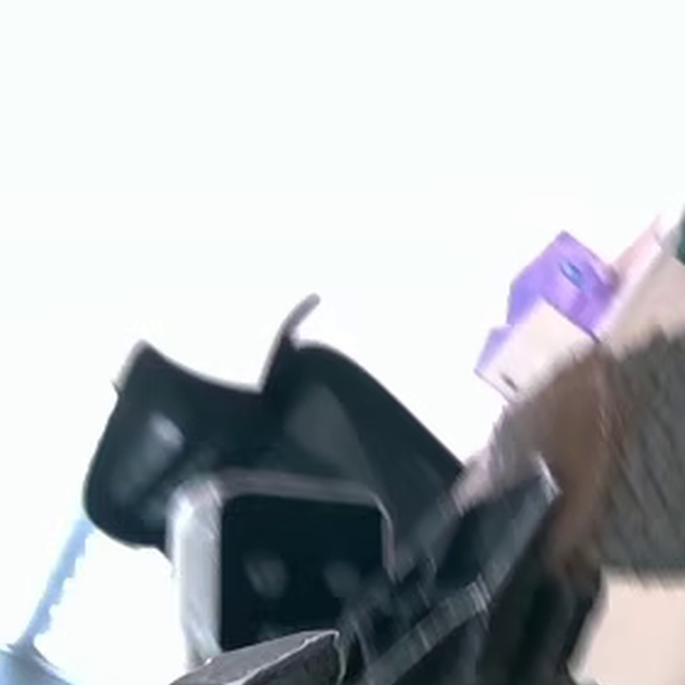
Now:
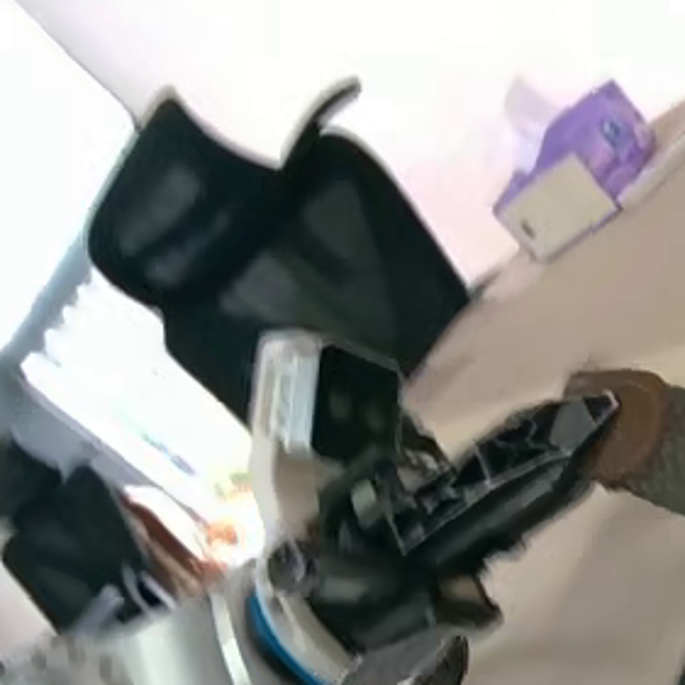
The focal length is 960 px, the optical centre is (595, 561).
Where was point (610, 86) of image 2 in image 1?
[563, 235]
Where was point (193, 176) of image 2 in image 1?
[175, 419]
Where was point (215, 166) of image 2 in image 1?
[194, 404]
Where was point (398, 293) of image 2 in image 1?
[394, 483]
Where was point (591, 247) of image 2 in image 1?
hidden
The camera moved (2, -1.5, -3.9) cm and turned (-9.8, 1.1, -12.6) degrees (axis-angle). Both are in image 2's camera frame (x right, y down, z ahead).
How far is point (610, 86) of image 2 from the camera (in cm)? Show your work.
Same point in image 1: (563, 235)
Lens distortion: too large to triangulate
Depth by eye: about 78.4 cm
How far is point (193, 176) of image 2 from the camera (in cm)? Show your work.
Same point in image 1: (175, 419)
Lens distortion: too large to triangulate
Depth by eye: about 102.7 cm
